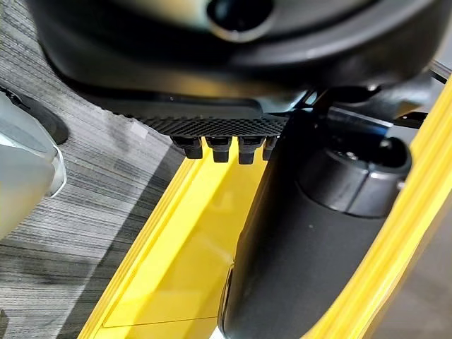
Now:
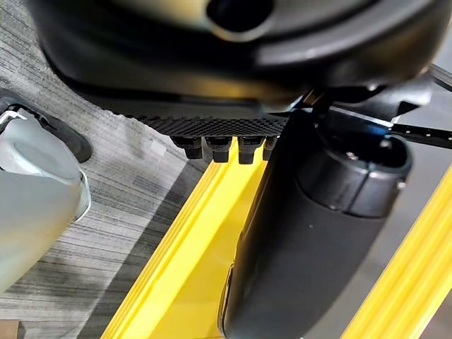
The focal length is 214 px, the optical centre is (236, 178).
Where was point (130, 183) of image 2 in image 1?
[111, 167]
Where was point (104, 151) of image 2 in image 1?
[81, 133]
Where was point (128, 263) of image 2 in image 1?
[112, 249]
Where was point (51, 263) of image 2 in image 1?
[32, 249]
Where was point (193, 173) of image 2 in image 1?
[177, 157]
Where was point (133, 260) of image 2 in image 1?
[118, 246]
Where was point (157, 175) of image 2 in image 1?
[140, 159]
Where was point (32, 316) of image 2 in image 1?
[15, 304]
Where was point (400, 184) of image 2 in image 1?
on the gripper
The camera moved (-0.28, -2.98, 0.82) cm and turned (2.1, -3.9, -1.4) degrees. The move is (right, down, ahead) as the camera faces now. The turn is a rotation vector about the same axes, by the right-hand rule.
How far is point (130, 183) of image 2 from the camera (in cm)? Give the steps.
Same point in image 1: (111, 167)
Lens distortion: small
With the camera's turn undone = (111, 167) rotated by (-2.1, 3.9, 1.4) degrees = (130, 172)
Shift in y = 172 − 183 = -11 px
Pixels from centre = 172 − 178 = -6 px
Depth = (focal length × move down − pixels from centre × move ahead) / shift = (214 × (-2.98) − (-6) × 0.82) / (-11) = (-637.72 − (-4.92)) / (-11) = -632.8 / (-11) = 57.5 cm
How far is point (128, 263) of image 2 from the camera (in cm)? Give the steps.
Same point in image 1: (112, 249)
Lens distortion: small
With the camera's turn undone = (112, 249) rotated by (-2.1, 3.9, 1.4) degrees = (128, 252)
Shift in y = 252 − 263 = -11 px
Pixels from centre = 252 − 178 = 74 px
Depth = (focal length × move down − pixels from centre × move ahead) / shift = (214 × (-2.98) − 74 × 0.82) / (-11) = (-637.72 − 60.68) / (-11) = -698.4 / (-11) = 63.5 cm
